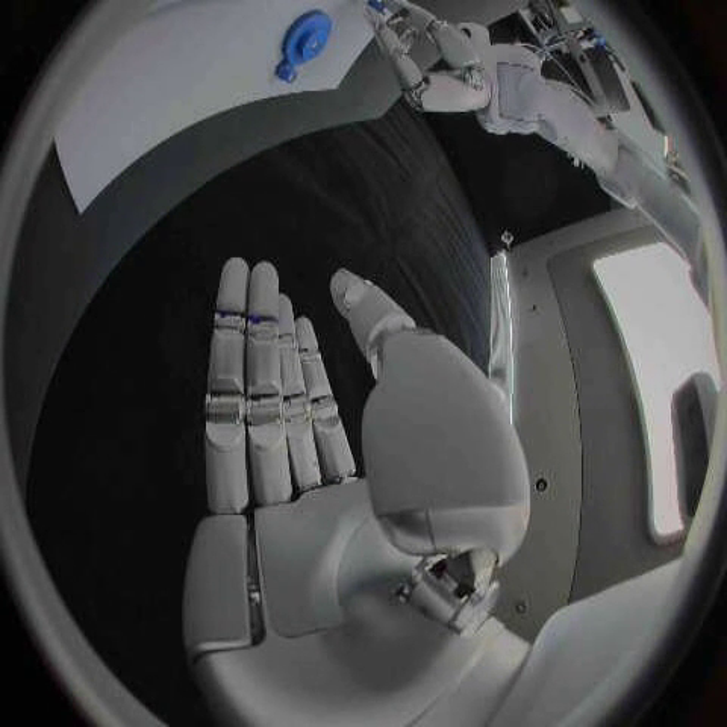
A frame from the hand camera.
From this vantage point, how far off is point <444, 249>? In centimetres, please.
135.3 centimetres
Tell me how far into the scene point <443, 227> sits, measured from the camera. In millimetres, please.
1391 millimetres
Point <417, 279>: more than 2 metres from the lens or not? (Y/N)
N
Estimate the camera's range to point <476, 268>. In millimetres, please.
1888 millimetres
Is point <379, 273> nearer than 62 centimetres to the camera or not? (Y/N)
N
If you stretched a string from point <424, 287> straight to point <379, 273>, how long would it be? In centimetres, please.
38.9 centimetres
